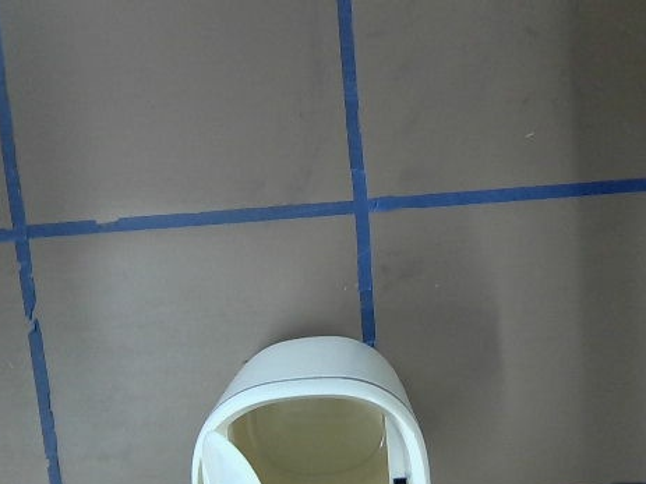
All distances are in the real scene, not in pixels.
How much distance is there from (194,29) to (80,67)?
0.270ft

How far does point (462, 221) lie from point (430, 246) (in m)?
0.029

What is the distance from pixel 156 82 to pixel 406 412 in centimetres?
27.9

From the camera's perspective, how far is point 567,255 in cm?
46.3

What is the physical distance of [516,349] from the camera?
18.61 inches

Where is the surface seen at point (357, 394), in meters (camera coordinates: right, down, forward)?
(0.019, 0.081, 0.340)

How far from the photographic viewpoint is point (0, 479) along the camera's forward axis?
49.5 centimetres

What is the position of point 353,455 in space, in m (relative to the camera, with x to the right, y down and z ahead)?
(0.023, 0.161, 0.482)

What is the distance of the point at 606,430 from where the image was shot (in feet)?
1.570

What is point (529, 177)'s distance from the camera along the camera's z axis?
1.499 feet

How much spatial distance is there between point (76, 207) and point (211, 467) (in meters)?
0.221

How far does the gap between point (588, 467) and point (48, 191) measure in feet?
1.476

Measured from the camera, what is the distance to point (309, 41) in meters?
0.449

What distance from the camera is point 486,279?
0.467 m

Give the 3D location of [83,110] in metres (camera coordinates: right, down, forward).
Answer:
(-0.165, -0.090, 0.459)

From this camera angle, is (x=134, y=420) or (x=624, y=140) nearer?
(x=624, y=140)

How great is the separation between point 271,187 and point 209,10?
0.126 metres

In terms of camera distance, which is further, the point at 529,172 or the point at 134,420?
the point at 134,420

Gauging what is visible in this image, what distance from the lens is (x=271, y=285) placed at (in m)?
0.472

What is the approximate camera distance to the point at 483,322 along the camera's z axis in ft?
1.545
